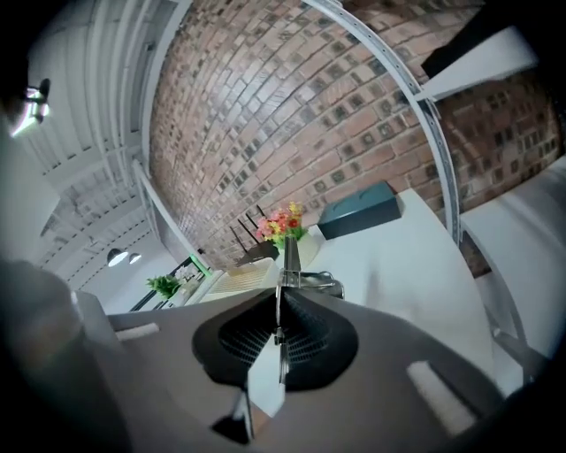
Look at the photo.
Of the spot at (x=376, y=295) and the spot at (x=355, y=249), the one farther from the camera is the spot at (x=355, y=249).
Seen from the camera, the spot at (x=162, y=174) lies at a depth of 114.5 centimeters.
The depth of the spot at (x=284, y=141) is 46.4 centimeters.
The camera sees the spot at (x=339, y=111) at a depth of 32.6 centimeters.
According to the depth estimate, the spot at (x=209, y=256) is 165.1 centimeters from the camera.
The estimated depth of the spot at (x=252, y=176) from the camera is 62.5 centimeters.
